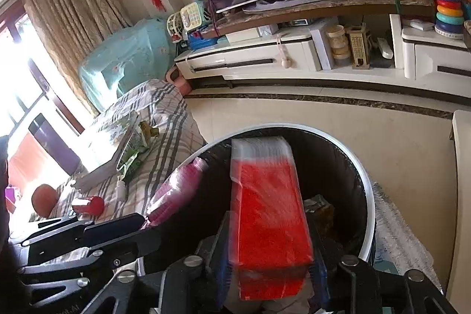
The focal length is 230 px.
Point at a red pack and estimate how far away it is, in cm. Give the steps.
Position in the image: (269, 220)
Edges: (229, 221), (305, 216)
Span in the image = sqrt((305 - 229)**2 + (221 - 216)**2) = 76 px
Real span ~ 3.5 cm
Depth = focal length * real span / span in the image = 230 * 3.5 / 76 = 10.6 cm
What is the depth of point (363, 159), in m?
0.74
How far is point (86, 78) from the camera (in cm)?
154.1
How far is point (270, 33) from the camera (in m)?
1.04
